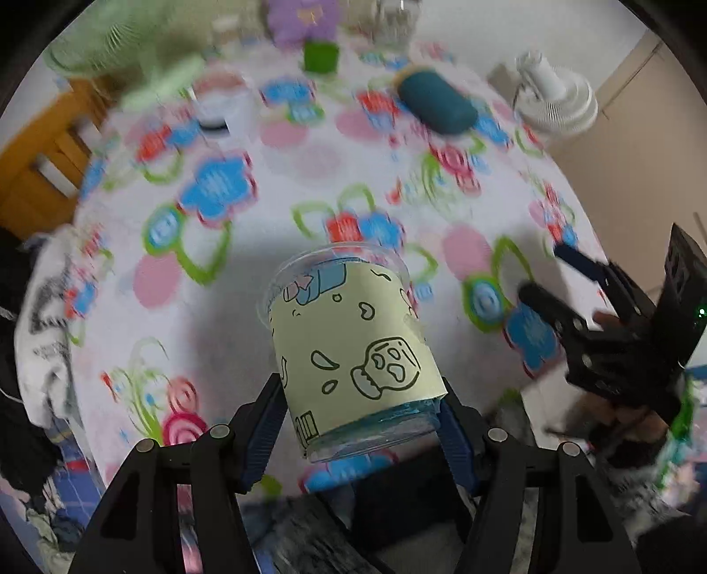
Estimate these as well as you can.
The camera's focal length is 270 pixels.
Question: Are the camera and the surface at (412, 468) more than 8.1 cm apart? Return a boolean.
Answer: True

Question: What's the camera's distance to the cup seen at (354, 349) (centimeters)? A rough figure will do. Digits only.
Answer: 9

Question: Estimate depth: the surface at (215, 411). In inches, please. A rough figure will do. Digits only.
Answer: 7

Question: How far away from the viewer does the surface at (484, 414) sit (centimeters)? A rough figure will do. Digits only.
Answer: 21

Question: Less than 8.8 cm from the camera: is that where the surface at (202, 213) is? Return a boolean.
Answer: False

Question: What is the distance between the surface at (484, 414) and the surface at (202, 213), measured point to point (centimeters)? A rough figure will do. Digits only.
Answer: 32

